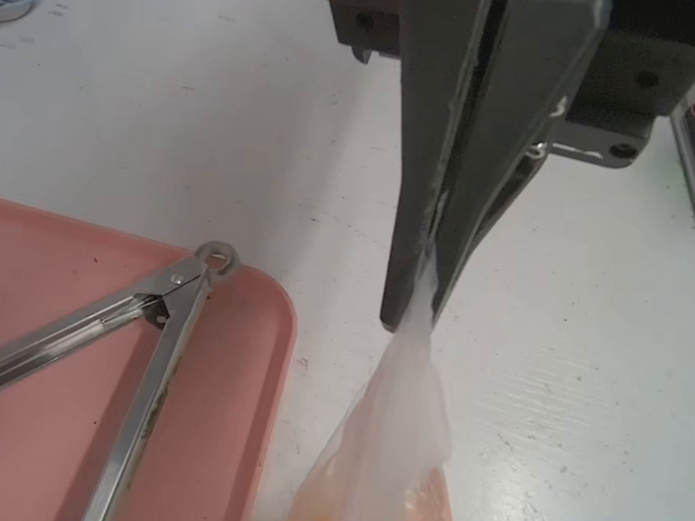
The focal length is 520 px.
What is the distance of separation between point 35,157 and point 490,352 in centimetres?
32.7

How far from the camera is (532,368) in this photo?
1.086ft

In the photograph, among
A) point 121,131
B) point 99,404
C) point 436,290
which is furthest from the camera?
point 121,131

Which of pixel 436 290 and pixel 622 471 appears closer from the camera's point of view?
pixel 436 290

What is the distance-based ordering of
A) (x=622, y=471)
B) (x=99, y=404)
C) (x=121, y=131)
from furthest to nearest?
(x=121, y=131) → (x=622, y=471) → (x=99, y=404)

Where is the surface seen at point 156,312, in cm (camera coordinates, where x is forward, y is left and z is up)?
(28.6, 10.8, -2.9)

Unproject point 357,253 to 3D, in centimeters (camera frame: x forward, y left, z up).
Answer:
(34.8, -0.7, 0.2)

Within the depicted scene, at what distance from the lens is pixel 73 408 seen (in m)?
0.250

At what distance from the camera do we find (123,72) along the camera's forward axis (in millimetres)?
415

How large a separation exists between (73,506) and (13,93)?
0.981 ft

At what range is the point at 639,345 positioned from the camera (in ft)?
1.176

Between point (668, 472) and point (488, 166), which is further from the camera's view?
point (668, 472)

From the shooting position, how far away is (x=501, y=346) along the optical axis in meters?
0.335

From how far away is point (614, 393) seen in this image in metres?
0.332

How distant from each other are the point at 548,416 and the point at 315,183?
0.208m

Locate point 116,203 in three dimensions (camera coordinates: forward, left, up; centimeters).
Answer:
(33.5, 15.2, 3.4)

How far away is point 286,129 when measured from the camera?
0.409 m

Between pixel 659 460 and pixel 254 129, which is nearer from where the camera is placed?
pixel 659 460

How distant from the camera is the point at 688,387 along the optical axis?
34.5 centimetres

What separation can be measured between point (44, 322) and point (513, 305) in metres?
0.290

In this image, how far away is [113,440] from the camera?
24.4 cm

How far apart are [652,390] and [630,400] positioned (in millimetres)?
19

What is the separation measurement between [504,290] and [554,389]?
6.8 centimetres
